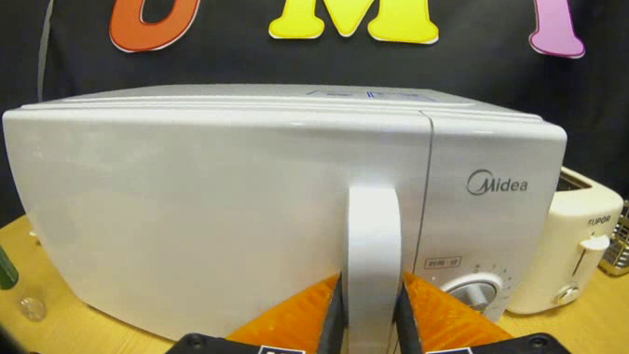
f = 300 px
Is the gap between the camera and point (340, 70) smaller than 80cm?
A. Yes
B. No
A
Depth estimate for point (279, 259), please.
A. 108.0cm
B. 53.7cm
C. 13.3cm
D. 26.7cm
C
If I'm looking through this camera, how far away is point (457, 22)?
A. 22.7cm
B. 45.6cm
B
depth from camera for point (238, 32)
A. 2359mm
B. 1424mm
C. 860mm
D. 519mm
D
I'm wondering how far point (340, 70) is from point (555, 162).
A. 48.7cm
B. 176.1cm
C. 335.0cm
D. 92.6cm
A
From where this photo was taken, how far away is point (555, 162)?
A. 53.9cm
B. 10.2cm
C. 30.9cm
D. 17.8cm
B
